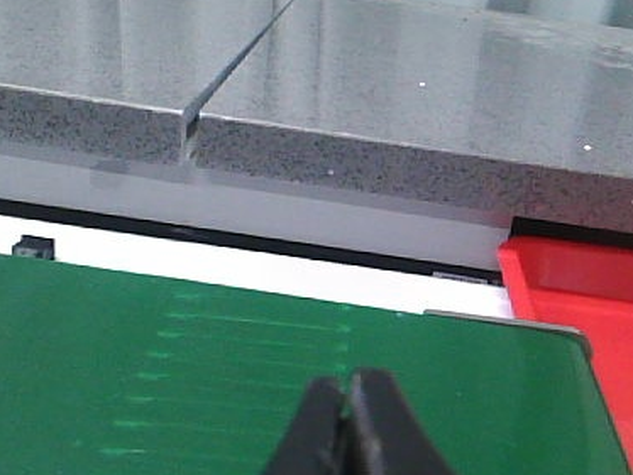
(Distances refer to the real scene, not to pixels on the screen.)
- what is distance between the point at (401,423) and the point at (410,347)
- 10.5 inches
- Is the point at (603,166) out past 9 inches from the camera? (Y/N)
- Y
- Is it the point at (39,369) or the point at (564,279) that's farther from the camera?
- the point at (564,279)
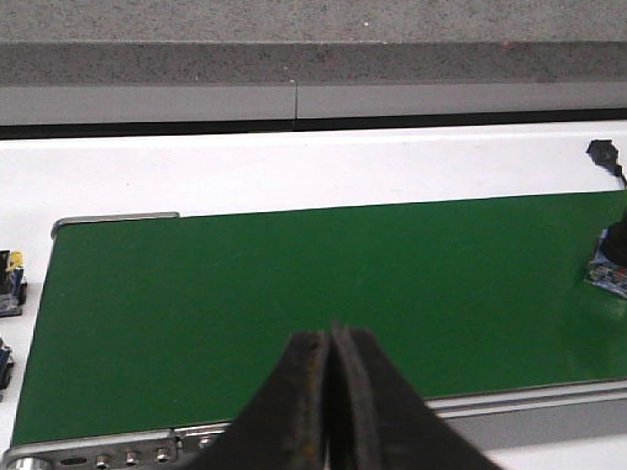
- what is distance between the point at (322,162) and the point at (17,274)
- 10.5 inches
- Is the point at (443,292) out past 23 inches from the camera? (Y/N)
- N
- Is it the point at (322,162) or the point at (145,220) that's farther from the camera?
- the point at (322,162)
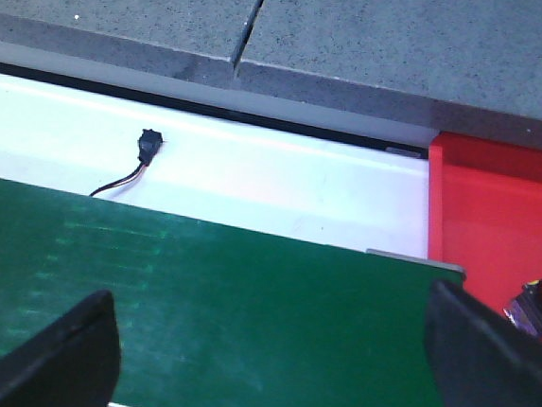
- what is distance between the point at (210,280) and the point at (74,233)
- 4.5 inches
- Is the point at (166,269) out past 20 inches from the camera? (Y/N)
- N
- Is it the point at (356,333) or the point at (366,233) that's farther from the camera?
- the point at (366,233)
